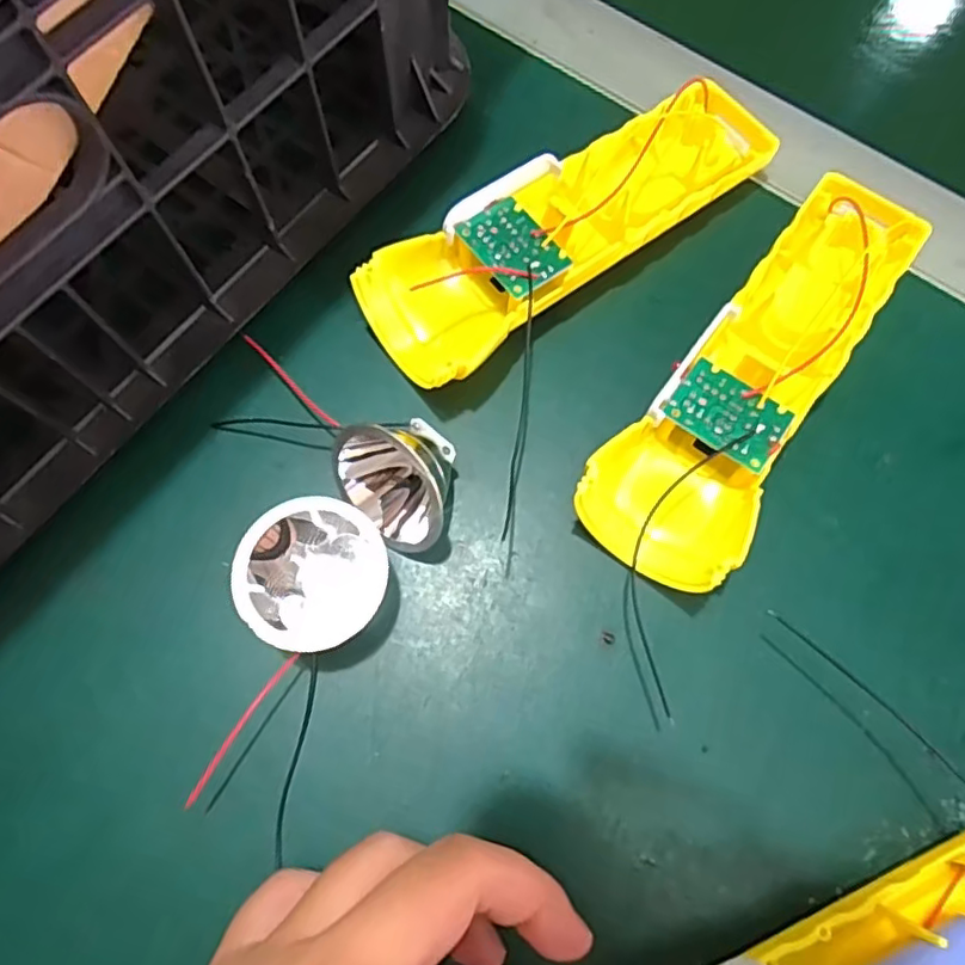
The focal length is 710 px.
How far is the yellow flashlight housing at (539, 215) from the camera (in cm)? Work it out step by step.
Edges: (379, 343), (731, 97)
Real size: about 15.6 cm
Apparent size = sqrt((731 - 379)^2 + (343 - 97)^2) = 429 px
Depth = focal length * real size / apparent size = 710 * 15.6 / 429 = 25.8 cm
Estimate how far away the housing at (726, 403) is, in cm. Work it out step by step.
Edges: (856, 183), (635, 571)
Real size: about 15.1 cm
Apparent size = sqrt((856 - 635)^2 + (571 - 183)^2) = 447 px
Depth = focal length * real size / apparent size = 710 * 15.1 / 447 = 24.0 cm
